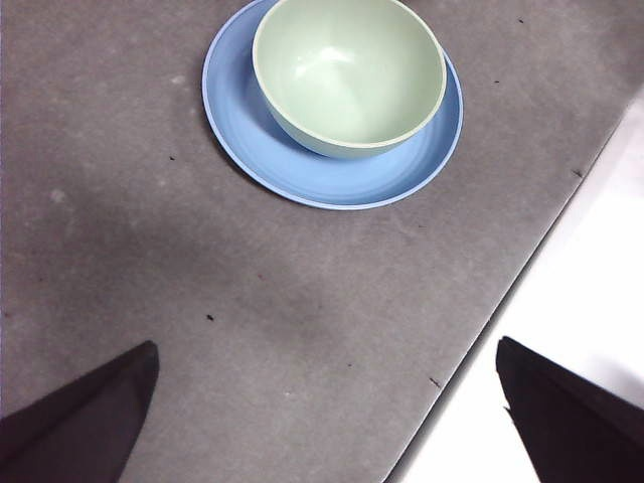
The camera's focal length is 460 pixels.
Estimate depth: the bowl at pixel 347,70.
about 37.8 centimetres
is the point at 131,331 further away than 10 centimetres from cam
yep
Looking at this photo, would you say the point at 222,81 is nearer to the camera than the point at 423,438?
nope
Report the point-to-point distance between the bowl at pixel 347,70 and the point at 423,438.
about 28.4 centimetres
